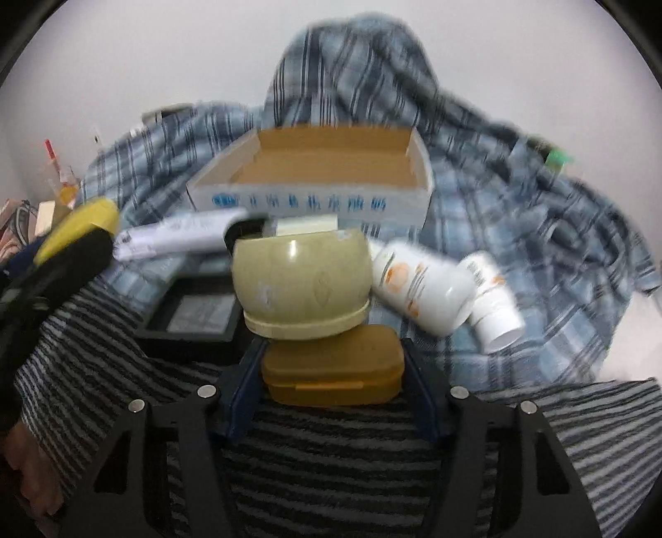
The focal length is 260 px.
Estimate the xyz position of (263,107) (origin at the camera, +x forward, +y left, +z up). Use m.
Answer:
(0.317, 0.101, 0.257)

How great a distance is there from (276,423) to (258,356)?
0.04 metres

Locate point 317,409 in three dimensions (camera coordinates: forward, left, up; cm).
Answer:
(11.3, 0.6, -6.6)

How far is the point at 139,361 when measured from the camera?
4.70 inches

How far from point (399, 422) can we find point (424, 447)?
0.058 ft

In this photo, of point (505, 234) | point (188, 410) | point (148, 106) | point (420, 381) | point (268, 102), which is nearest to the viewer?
point (188, 410)

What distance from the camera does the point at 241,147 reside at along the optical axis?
0.31 m

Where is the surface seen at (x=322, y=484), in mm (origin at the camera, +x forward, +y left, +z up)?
(82, 3, -89)

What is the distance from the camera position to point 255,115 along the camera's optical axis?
0.36 m

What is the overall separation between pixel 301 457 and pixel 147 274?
0.636 ft

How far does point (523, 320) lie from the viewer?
13.6 centimetres

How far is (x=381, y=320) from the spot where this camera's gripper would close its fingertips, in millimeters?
47

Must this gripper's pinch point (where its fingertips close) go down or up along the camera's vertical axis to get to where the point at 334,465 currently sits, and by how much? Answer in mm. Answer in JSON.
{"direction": "down", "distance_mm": 46}

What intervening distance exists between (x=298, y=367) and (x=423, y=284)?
2.87 inches

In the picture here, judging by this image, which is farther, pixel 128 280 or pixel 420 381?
pixel 128 280

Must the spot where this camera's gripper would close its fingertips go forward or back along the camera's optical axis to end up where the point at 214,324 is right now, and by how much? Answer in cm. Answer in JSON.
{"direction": "forward", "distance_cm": 3.8}

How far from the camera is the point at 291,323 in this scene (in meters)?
0.11

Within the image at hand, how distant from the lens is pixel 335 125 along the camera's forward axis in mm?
317

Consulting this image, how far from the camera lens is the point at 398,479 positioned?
0.08m

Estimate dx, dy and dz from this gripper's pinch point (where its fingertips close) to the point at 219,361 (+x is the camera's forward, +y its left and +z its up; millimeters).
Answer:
(1, 64, -12)

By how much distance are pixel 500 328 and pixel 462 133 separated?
307mm

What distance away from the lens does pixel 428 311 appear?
0.401ft

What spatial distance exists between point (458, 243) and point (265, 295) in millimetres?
172

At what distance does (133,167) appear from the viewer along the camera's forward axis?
0.988 ft

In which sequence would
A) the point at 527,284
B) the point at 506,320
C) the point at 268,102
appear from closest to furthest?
the point at 506,320, the point at 527,284, the point at 268,102

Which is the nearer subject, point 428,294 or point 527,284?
point 428,294

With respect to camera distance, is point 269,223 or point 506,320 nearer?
point 506,320
